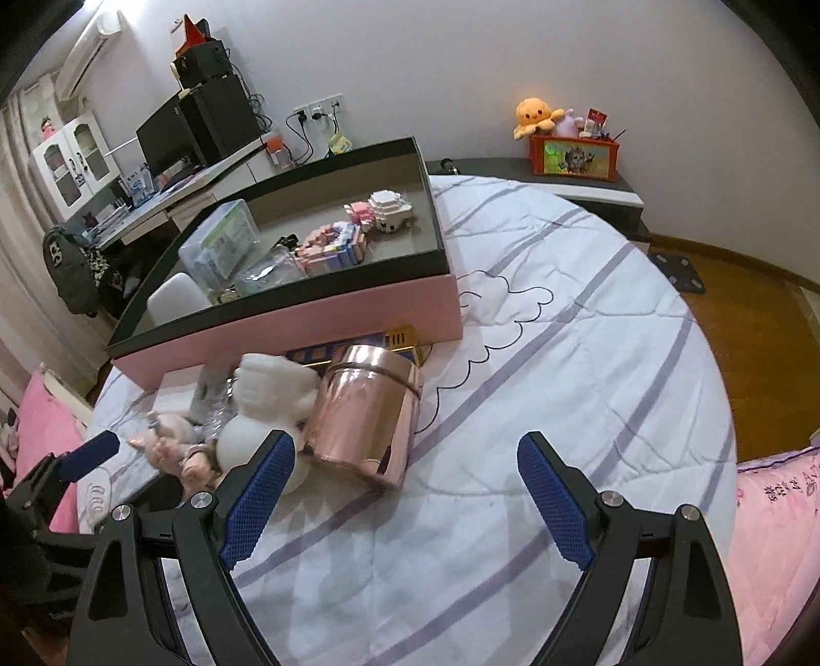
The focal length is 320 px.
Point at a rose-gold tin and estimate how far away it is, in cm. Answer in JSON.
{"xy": [366, 414], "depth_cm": 11.7}
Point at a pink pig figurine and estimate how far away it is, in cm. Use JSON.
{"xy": [174, 440], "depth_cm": 13.6}
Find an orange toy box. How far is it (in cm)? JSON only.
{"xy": [573, 158], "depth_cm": 83.2}
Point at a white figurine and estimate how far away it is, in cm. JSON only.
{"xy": [266, 399], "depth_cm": 12.8}
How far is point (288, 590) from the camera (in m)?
0.106
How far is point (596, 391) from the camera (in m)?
0.134
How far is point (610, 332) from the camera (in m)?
0.151
